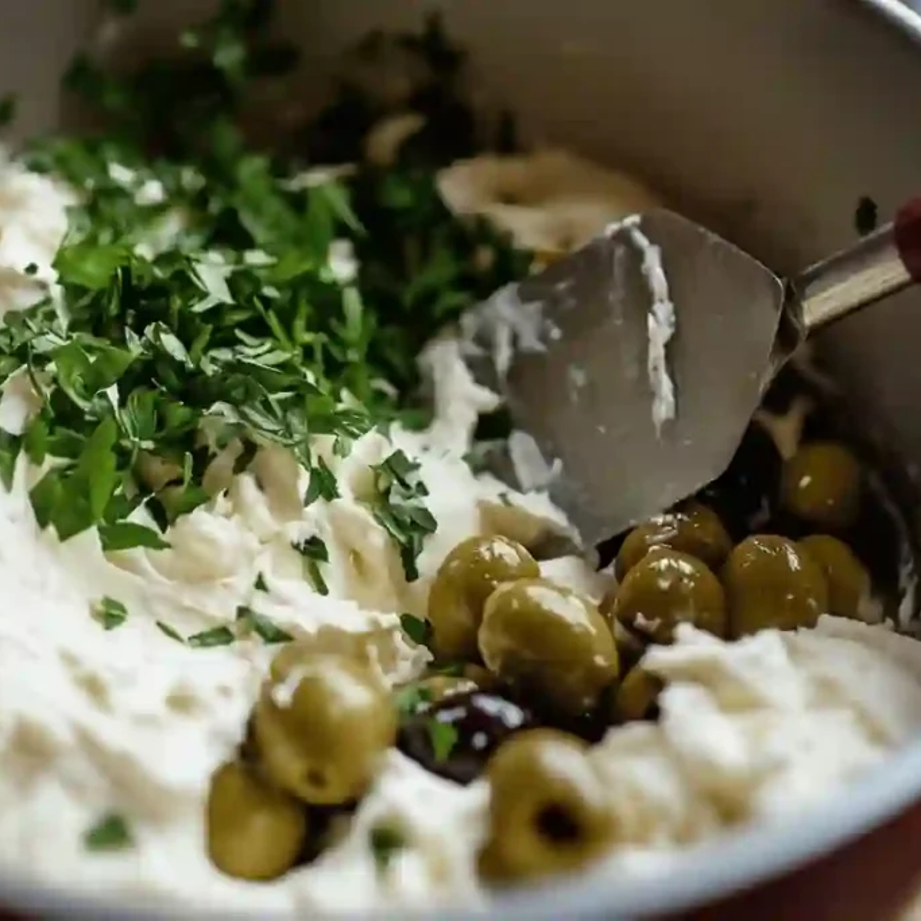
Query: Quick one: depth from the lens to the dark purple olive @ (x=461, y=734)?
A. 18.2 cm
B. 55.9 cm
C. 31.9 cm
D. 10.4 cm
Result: C.
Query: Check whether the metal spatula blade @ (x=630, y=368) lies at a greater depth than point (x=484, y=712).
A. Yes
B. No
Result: A.
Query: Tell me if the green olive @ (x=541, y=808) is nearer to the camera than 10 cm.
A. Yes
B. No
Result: B.
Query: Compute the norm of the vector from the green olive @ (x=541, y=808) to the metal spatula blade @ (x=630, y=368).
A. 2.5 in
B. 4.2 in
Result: B.
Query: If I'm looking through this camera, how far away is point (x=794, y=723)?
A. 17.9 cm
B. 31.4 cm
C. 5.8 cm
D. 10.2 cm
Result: B.
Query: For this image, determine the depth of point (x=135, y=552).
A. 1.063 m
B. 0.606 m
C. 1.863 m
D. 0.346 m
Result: D.
